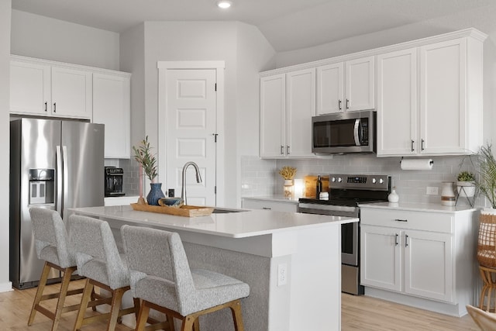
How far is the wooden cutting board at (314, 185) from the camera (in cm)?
571.1
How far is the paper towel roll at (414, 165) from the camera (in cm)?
456.6
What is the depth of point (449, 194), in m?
4.363
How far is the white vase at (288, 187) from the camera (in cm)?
573.4
